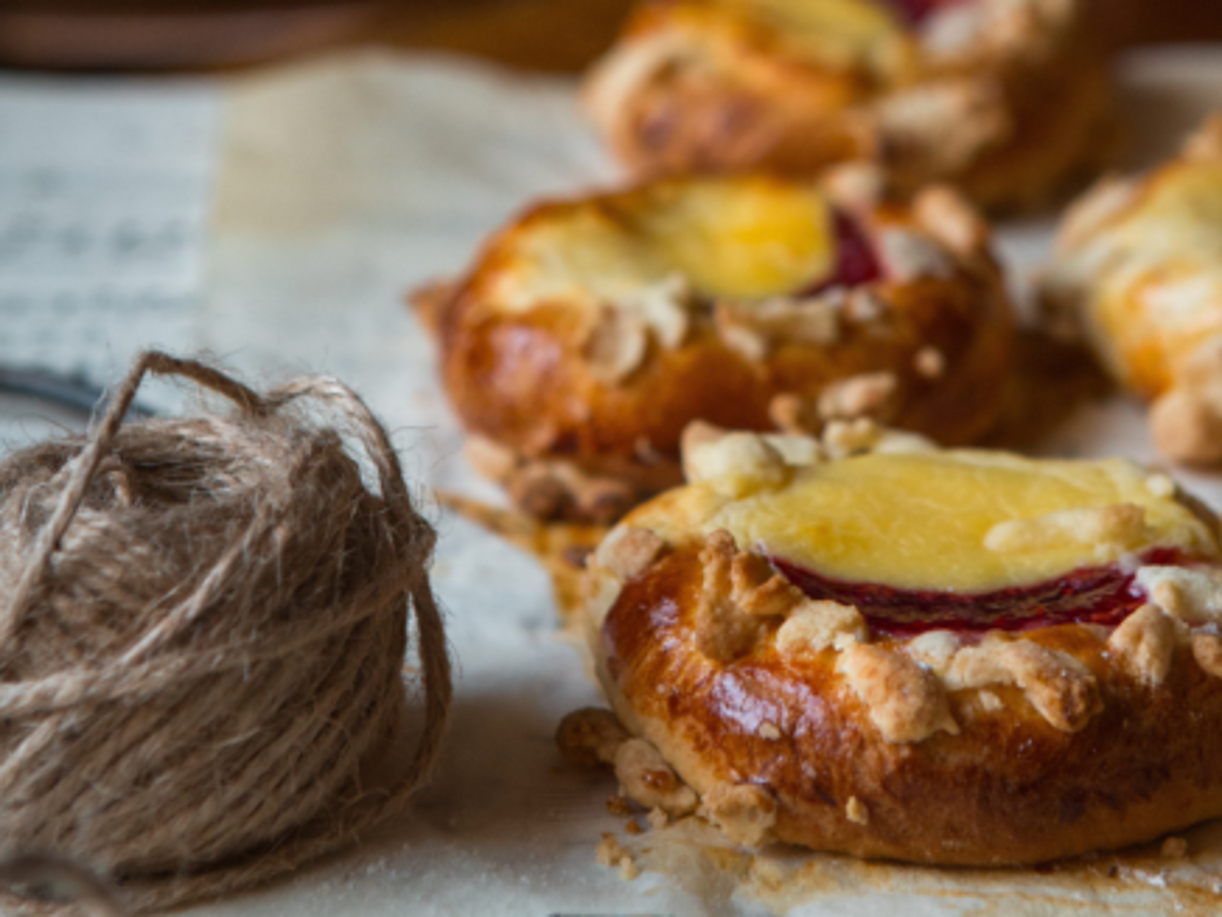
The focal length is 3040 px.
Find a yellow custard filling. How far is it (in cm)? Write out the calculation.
Pixel: (962, 520)
Endpoints: (710, 520), (1198, 520)
Size in the image = 1198 − 710 = 488 px
Real size ≈ 5.9 cm
Depth = focal length × real size ÷ size in the image = 3040 × 5.9 ÷ 488 = 36.8 cm
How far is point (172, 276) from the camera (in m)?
0.469
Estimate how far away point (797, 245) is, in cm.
43.8
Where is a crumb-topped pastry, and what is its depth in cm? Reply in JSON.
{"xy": [937, 654], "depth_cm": 34.9}
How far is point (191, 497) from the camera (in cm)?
34.2
